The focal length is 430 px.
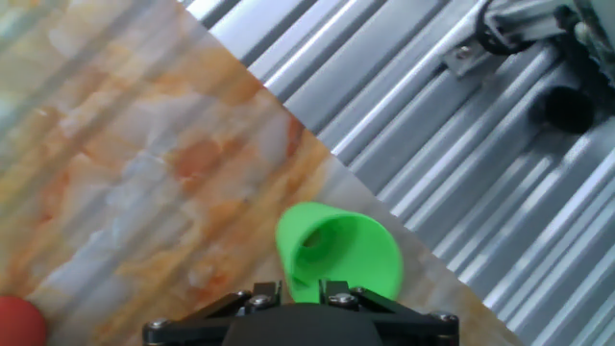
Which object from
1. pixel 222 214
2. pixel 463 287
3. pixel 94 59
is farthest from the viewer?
pixel 463 287

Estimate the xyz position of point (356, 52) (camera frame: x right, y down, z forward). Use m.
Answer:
(0.038, -0.096, 0.358)

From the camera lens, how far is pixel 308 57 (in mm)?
345

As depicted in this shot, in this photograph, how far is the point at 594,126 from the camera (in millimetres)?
445

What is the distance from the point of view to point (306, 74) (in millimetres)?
346

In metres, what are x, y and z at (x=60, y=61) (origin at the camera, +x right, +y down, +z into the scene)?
(-0.167, -0.072, 0.291)

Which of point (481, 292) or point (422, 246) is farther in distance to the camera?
point (481, 292)

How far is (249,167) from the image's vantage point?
0.336m

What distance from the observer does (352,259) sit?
0.333 meters

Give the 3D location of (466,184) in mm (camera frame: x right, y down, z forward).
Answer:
(145, 14, 403)

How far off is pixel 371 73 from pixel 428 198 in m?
0.123

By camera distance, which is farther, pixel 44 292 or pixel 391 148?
pixel 391 148

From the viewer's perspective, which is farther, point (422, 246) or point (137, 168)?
point (422, 246)

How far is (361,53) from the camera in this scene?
359 mm

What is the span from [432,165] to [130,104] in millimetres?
254

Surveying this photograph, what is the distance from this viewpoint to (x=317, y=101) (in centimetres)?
35.1

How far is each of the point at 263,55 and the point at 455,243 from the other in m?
0.243

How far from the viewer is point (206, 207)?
32.9 centimetres

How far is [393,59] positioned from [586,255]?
29.9 cm

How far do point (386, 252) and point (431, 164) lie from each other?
0.130m

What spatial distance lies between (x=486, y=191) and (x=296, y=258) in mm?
193

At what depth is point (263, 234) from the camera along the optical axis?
13.55 inches

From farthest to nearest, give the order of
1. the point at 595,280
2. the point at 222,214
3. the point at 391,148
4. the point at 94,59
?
the point at 595,280 → the point at 391,148 → the point at 222,214 → the point at 94,59
